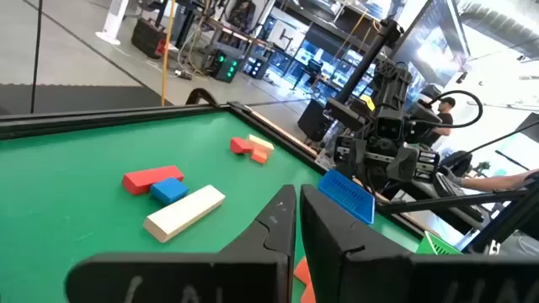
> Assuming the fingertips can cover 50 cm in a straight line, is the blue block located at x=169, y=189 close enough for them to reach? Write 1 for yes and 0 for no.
1
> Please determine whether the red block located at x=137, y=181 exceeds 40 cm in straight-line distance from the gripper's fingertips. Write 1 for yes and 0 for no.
0
